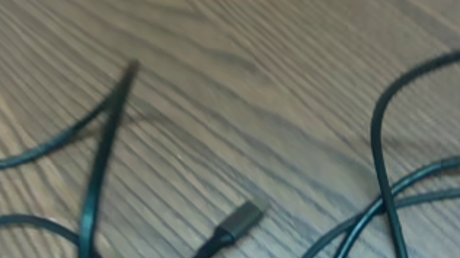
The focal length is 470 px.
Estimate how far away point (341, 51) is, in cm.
25.8
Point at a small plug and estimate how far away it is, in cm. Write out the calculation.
Position in the image: (245, 217)
Edge pixels: (219, 240), (258, 206)
Apparent span = √((258 - 219)² + (240 - 206)²) = 52 px
Actual span ≈ 2.4 cm
Distance from the camera = focal length × actual span / apparent span = 470 × 2.4 / 52 = 21.7 cm
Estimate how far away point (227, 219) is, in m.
0.223
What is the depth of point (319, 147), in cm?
23.7
